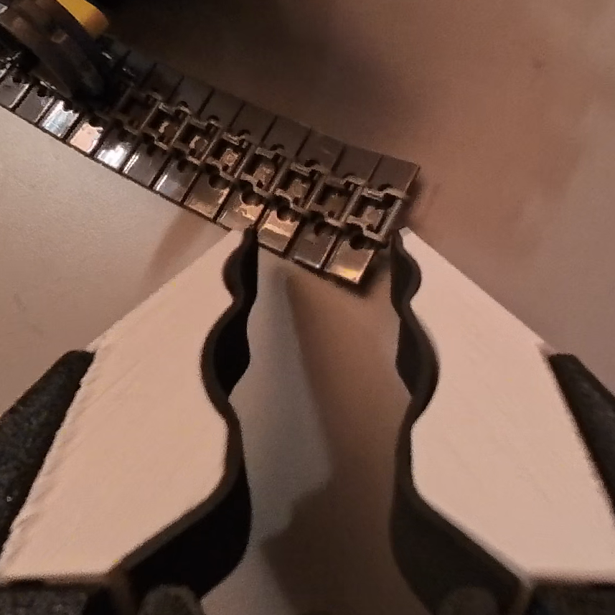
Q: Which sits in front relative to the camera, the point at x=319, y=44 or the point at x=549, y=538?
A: the point at x=549, y=538
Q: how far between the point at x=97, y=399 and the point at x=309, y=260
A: 8.6 cm
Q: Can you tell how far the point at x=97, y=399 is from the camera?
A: 8.6 cm
